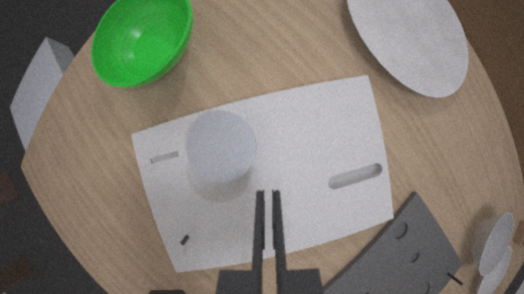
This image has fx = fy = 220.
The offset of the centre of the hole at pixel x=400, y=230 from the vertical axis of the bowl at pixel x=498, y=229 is 193 mm.
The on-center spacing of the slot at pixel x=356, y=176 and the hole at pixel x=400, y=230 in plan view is 87 mm.
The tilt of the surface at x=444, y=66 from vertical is 67 degrees.
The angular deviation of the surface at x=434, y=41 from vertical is 90 degrees.
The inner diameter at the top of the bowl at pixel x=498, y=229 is 95 mm.
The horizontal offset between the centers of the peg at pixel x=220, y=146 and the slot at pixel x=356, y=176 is 110 mm.
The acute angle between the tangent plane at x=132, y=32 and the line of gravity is 51 degrees.
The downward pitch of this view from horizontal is 88 degrees.
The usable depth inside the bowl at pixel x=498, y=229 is 34 mm.
